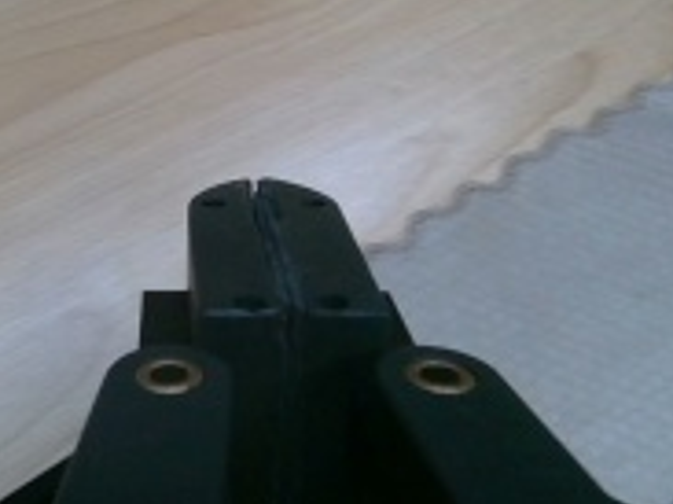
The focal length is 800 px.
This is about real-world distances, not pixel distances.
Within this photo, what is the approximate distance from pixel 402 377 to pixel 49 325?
9.6cm

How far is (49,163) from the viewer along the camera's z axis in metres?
0.16

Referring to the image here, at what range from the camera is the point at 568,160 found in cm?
19.3

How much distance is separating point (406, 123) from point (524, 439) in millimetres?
126

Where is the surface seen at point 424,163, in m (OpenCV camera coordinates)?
(0.019, -0.020, 0.184)

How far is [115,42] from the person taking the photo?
180mm

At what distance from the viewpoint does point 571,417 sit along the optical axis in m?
0.16

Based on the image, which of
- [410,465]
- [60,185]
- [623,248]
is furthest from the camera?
[623,248]

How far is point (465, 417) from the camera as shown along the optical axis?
0.235 ft

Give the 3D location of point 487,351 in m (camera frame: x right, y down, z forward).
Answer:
(0.028, 0.019, 0.166)

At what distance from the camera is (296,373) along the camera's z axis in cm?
8.3

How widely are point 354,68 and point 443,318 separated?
0.06 metres

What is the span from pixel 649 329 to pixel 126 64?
0.12 metres

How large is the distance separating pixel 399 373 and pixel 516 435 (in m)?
0.01

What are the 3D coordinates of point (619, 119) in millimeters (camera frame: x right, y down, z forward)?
(65, -31, 201)

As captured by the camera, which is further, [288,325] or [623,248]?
[623,248]

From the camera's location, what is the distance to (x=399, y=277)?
0.17 meters

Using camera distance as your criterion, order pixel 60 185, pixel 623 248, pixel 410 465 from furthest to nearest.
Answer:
pixel 623 248
pixel 60 185
pixel 410 465

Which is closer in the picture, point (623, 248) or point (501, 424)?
point (501, 424)

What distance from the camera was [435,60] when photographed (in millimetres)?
198

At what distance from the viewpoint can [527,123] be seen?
0.20 metres

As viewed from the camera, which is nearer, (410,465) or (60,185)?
(410,465)
